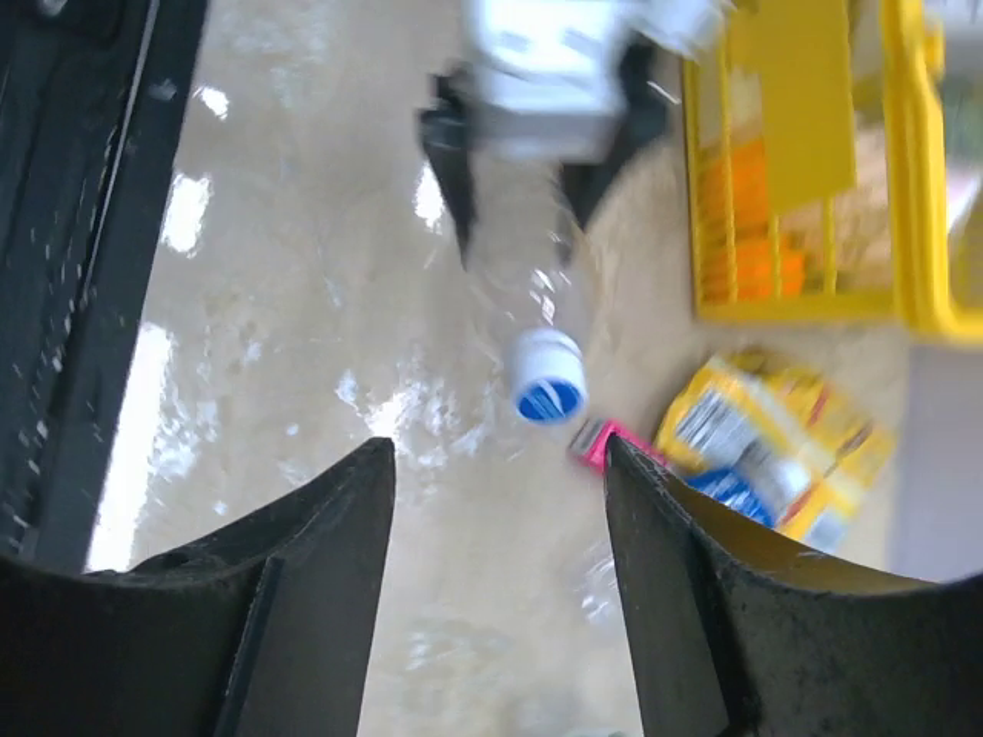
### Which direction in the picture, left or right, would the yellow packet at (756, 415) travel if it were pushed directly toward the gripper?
Left

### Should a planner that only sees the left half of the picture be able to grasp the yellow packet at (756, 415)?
No

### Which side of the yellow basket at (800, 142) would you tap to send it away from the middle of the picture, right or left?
Left

